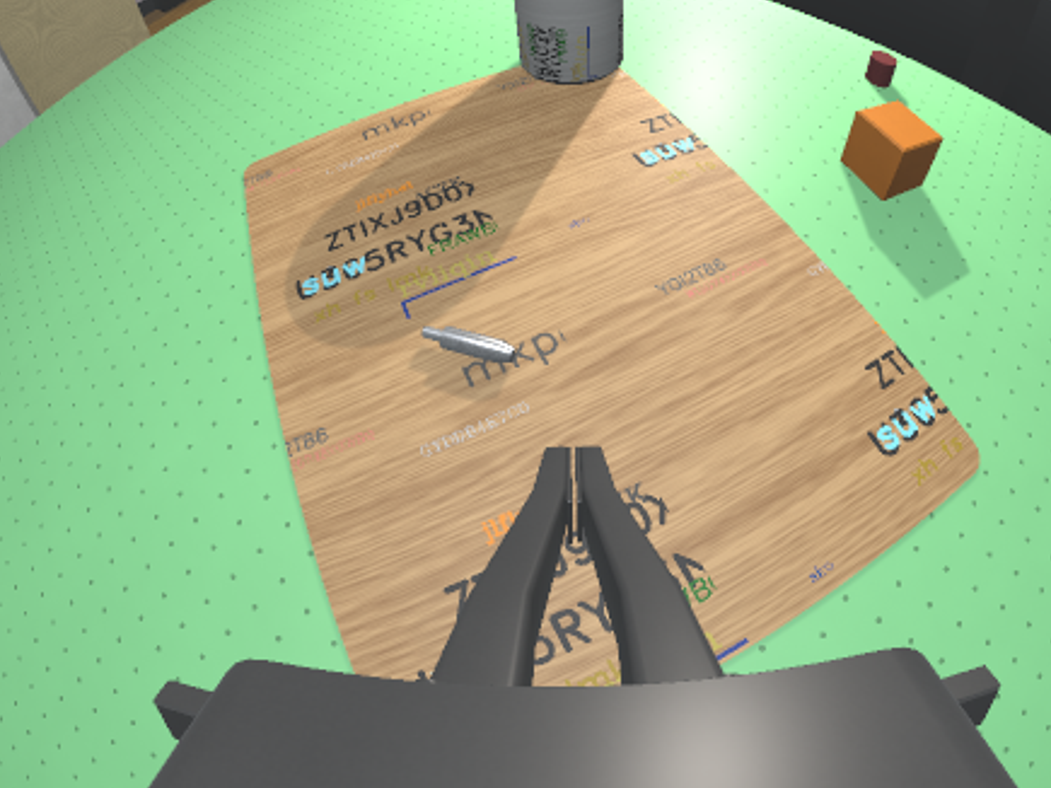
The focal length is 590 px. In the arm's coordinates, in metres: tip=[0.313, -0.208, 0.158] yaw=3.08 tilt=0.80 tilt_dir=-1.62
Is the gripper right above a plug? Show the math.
Plug: pixel (472, 344)
Going straight down, the gripper lands at: (578, 524)
Error right in the image ≈ -0.043 m
Error up in the image ≈ 0.076 m
Image right, in the arm's axes = (cos(yaw), sin(yaw)) = (cos(3.08), sin(3.08)) = (-0.998, 0.062)
Image up, in the arm's axes = (-sin(yaw), cos(yaw)) = (-0.062, -0.998)
Move = error right × image right + error up × image up = -0.043 × (-0.998, 0.062) + 0.076 × (-0.062, -0.998) = (0.038, -0.079) m
Goal = tip + move = (0.313, -0.208) + (0.038, -0.079) = (0.351, -0.287) m
Length of the move = √(0.038² + (-0.079)²) = 0.088 m
Lined up (within 0.02 m)? 0.088 ≥ 0.02, so no
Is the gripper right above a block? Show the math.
Block: pixel (890, 148)
Going straight down, the gripper lands at: (578, 524)
Error right in the image ≈ 0.180 m
Error up in the image ≈ 0.177 m
Image right, in the arm's axes = (cos(yaw), sin(yaw)) = (cos(3.08), sin(3.08)) = (-0.998, 0.062)
Image up, in the arm's axes = (-sin(yaw), cos(yaw)) = (-0.062, -0.998)
Move = error right × image right + error up × image up = 0.180 × (-0.998, 0.062) + 0.177 × (-0.062, -0.998) = (-0.191, -0.165) m
Goal = tip + move = (0.313, -0.208) + (-0.191, -0.165) = (0.122, -0.373) m
Length of the move = √((-0.191)² + (-0.165)²) = 0.252 m
Lined up (within 0.02 m)? 0.252 ≥ 0.02, so no
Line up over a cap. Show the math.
Cap: pixel (880, 68)
Going straight down, the gripper lands at: (578, 524)
Error right in the image ≈ 0.237 m
Error up in the image ≈ 0.300 m
Image right, in the arm's axes = (cos(yaw), sin(yaw)) = (cos(3.08), sin(3.08)) = (-0.998, 0.062)
Image up, in the arm's axes = (-sin(yaw), cos(yaw)) = (-0.062, -0.998)
Move = error right × image right + error up × image up = 0.237 × (-0.998, 0.062) + 0.300 × (-0.062, -0.998) = (-0.255, -0.285) m
Goal = tip + move = (0.313, -0.208) + (-0.255, -0.285) = (0.058, -0.493) m
Length of the move = √((-0.255)² + (-0.285)²) = 0.382 m
Already lined up (within 0.02 m)? 0.382 ≥ 0.02, so no
